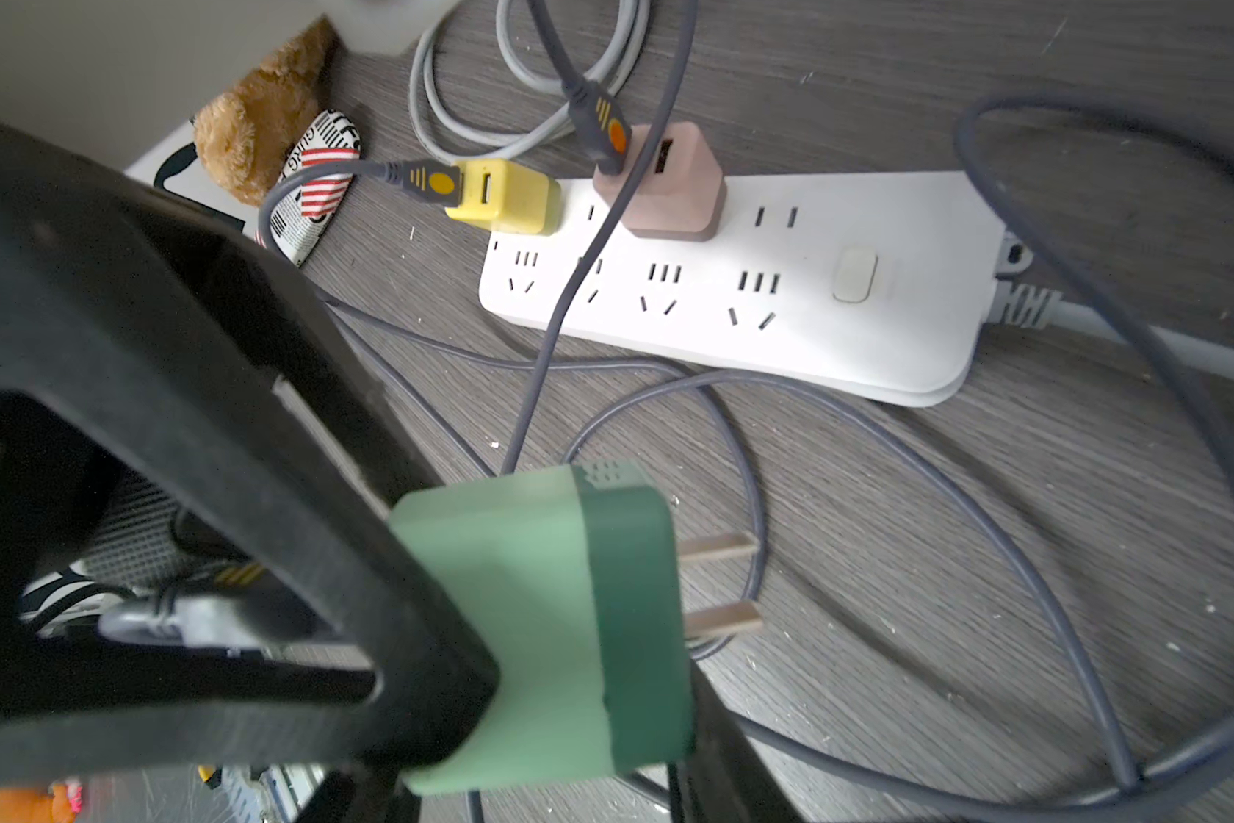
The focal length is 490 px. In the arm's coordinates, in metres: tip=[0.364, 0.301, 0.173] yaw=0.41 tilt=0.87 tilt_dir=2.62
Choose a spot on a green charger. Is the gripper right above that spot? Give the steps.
Green charger: pixel (549, 552)
Going straight down, the gripper lands at: (751, 584)
Offset right in the image ≈ 0.018 m, ignoring height (the point only appears left of the landing spot because of the viewpoint)
Offset up in the image ≈ 0.025 m
Image right, in the arm's axes = (cos(yaw), sin(yaw)) = (cos(0.41), sin(0.41)) = (0.917, 0.399)
Image up, in the arm's axes = (-sin(yaw), cos(yaw)) = (-0.399, 0.917)
Move = offset right × image right + offset up × image up = 0.018 × (0.917, 0.399) + 0.025 × (-0.399, 0.917) = (0.007, 0.030) m
Goal = tip + move = (0.364, 0.301) + (0.007, 0.030) = (0.371, 0.331) m
Distance to move = √(0.007² + 0.030²) = 0.031 m
Lined up (within 0.02 m)? 0.031 ≥ 0.02, so no
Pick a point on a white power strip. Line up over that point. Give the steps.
White power strip: pixel (837, 286)
Going straight down, the gripper lands at: (751, 584)
Offset right in the image ≈ 0.047 m
Offset up in the image ≈ 0.105 m
Image right, in the arm's axes = (cos(yaw), sin(yaw)) = (cos(0.41), sin(0.41)) = (0.917, 0.399)
Image up, in the arm's axes = (-sin(yaw), cos(yaw)) = (-0.399, 0.917)
Move = offset right × image right + offset up × image up = 0.047 × (0.917, 0.399) + 0.105 × (-0.399, 0.917) = (0.001, 0.115) m
Goal = tip + move = (0.364, 0.301) + (0.001, 0.115) = (0.365, 0.416) m
Distance to move = √(0.001² + 0.115²) = 0.115 m
Lined up to begin with (within 0.02 m)? 0.115 ≥ 0.02, so no
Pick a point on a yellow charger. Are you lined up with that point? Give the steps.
Yellow charger: pixel (510, 194)
Going straight down, the gripper lands at: (751, 584)
Offset right in the image ≈ -0.074 m
Offset up in the image ≈ 0.161 m
Image right, in the arm's axes = (cos(yaw), sin(yaw)) = (cos(0.41), sin(0.41)) = (0.917, 0.399)
Image up, in the arm's axes = (-sin(yaw), cos(yaw)) = (-0.399, 0.917)
Move = offset right × image right + offset up × image up = -0.074 × (0.917, 0.399) + 0.161 × (-0.399, 0.917) = (-0.132, 0.118) m
Goal = tip + move = (0.364, 0.301) + (-0.132, 0.118) = (0.232, 0.419) m
Distance to move = √((-0.132)² + 0.118²) = 0.177 m
Lined up (within 0.02 m)? 0.177 ≥ 0.02, so no
